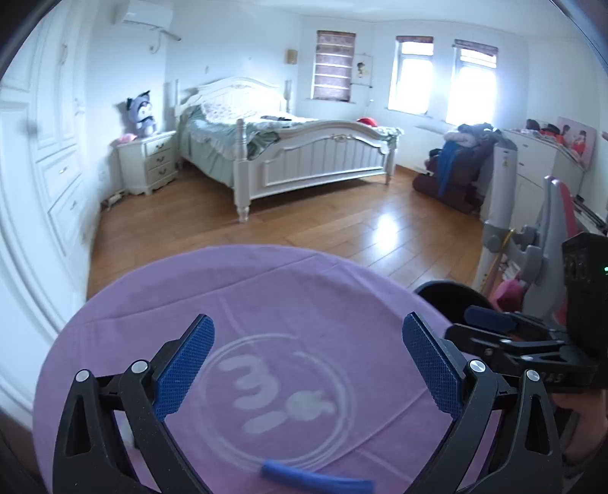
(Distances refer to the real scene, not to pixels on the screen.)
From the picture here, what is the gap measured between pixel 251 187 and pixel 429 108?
9.751 ft

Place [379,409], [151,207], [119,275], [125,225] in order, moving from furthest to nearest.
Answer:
[151,207] → [125,225] → [119,275] → [379,409]

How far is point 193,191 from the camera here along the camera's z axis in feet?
6.78

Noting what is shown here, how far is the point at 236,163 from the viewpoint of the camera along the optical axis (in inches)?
53.53

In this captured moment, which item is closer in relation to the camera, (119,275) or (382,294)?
(382,294)

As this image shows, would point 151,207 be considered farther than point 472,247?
Yes

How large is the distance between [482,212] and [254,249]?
107.62 inches

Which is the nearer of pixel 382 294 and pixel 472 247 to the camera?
pixel 382 294

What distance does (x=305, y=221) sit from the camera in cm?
165.7

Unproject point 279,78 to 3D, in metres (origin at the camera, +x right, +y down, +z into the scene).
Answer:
(-0.432, -2.890, 3.066)

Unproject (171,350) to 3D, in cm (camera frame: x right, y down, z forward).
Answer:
(-5.1, 3.7, 7.4)

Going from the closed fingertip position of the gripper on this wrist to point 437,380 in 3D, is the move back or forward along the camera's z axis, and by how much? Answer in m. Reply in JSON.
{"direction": "back", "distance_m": 0.063}

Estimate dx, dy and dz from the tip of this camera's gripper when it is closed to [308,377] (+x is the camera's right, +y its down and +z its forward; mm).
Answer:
(4, 91, 84)

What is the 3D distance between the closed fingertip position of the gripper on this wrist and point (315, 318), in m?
0.15

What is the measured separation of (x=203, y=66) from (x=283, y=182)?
2.51 metres

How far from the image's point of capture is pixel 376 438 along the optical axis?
159 millimetres

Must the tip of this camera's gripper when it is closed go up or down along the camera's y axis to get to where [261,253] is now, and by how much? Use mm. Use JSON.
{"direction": "up", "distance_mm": 36}

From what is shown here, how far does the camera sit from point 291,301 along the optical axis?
0.30m

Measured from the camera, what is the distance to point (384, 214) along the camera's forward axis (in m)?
1.88

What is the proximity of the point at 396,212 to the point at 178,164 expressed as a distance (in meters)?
2.70

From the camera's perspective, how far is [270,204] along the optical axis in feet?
6.10

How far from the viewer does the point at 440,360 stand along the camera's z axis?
0.07 m

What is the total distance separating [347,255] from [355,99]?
340.1cm

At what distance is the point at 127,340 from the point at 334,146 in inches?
77.35

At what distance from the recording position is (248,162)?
138.1 centimetres

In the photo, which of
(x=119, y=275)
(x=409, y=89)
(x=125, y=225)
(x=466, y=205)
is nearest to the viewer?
(x=119, y=275)

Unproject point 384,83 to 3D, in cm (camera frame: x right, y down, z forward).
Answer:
(130.2, -278.8, 294.7)
